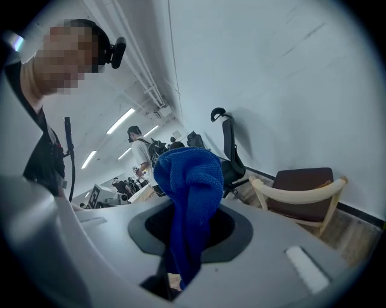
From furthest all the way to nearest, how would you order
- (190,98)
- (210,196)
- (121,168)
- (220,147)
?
(121,168)
(220,147)
(190,98)
(210,196)

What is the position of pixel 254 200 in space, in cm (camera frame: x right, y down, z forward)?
(73.2, 56.8, 88.4)

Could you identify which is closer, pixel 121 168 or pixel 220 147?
pixel 220 147

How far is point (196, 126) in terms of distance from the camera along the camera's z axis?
2.651 meters

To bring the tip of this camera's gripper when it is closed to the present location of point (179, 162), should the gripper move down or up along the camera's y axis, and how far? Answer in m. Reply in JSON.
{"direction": "up", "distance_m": 0.044}

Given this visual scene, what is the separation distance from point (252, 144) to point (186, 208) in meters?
1.117

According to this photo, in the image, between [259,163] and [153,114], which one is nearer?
[259,163]

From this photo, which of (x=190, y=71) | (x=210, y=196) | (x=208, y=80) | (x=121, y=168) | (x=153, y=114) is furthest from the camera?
(x=121, y=168)

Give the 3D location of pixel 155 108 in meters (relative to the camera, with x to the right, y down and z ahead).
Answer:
(-1.727, -2.041, 3.797)

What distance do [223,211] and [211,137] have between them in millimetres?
2211

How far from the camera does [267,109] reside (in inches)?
19.92

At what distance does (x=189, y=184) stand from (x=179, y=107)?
330.3cm

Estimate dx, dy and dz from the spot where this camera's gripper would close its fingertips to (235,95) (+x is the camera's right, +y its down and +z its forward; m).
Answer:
(0.389, -0.575, 0.599)

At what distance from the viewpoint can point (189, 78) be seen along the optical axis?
1148 millimetres

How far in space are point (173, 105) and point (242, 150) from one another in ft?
11.607

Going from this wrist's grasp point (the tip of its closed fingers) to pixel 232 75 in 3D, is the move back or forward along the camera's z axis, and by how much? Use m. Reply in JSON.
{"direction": "forward", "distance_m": 0.458}

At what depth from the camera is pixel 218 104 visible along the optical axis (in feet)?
3.447

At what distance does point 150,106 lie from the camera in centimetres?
360.4

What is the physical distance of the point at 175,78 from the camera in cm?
154.9

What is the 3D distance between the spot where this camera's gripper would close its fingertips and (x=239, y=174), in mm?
995

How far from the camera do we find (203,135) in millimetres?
2685

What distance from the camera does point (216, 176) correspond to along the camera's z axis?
75mm

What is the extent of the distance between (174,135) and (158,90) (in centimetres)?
292.2

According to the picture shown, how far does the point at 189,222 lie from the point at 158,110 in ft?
14.755

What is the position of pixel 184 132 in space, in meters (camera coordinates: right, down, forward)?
(-0.441, -1.118, 4.983)

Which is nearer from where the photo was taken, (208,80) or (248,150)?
(208,80)

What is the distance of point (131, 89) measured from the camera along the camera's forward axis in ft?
7.846
